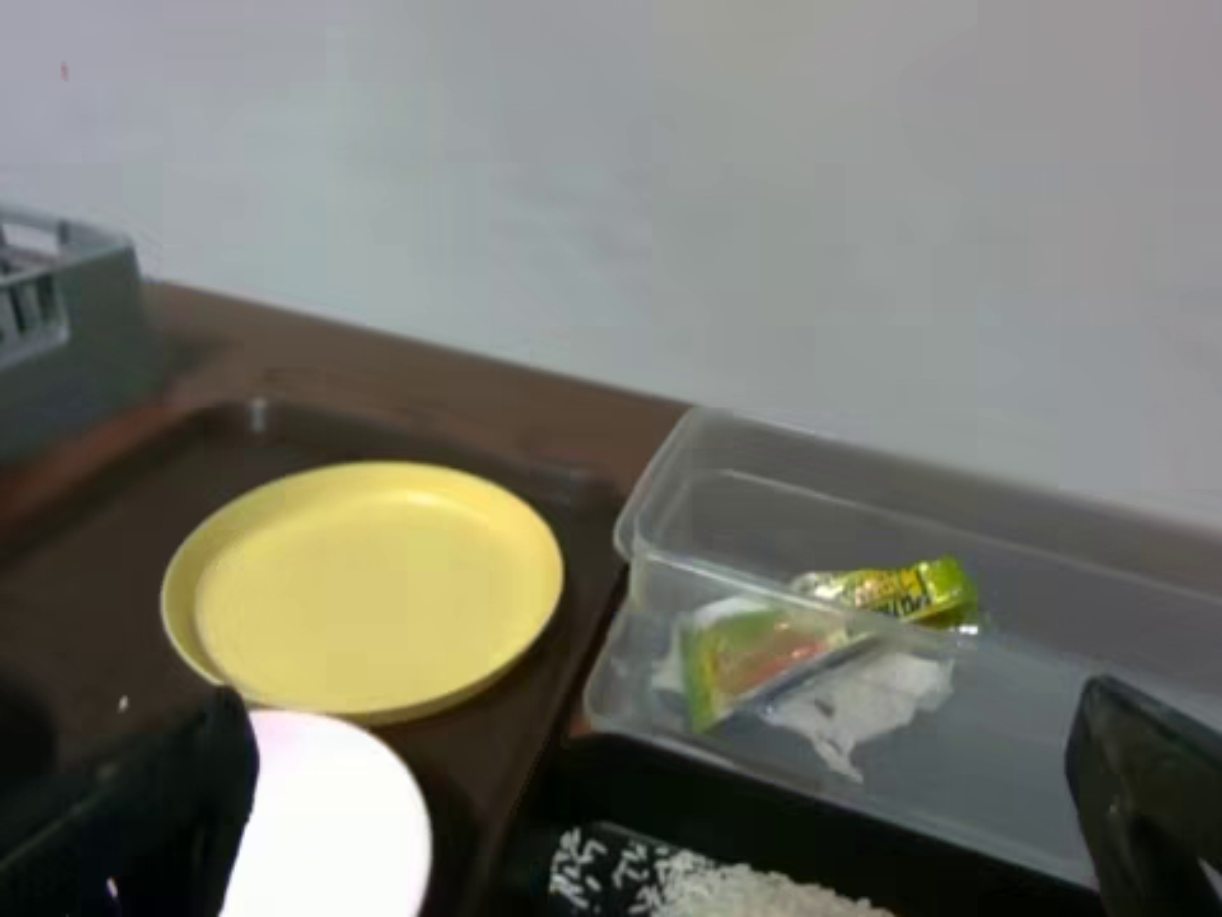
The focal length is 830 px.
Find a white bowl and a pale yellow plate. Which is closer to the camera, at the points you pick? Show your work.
White bowl: at (332, 862), depth ≈ 27.5 cm
Pale yellow plate: at (360, 594), depth ≈ 40.9 cm
Depths: 27.5 < 40.9
Closer: white bowl
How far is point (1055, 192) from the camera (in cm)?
49.9
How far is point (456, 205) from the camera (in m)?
0.613
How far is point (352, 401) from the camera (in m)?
0.583
